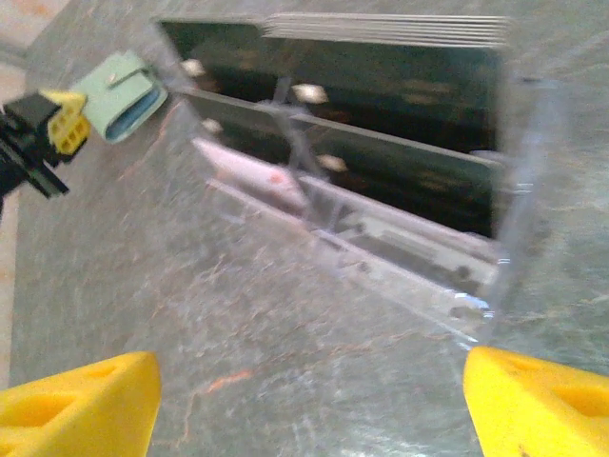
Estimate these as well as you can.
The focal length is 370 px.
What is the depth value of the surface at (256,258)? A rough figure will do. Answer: 12 in.
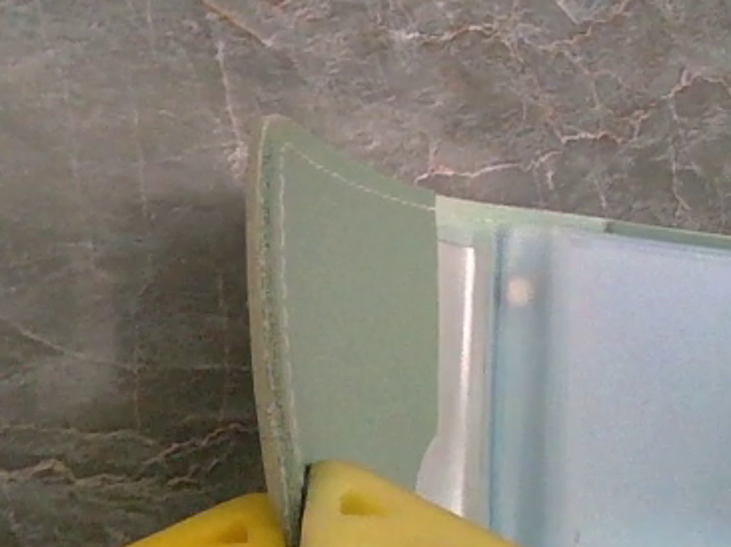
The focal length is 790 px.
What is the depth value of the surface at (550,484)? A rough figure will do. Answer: 6 in.
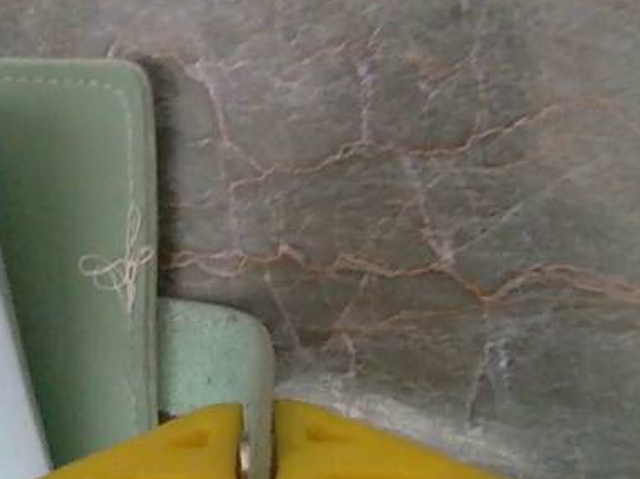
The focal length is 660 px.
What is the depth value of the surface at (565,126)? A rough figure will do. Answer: 4 in.
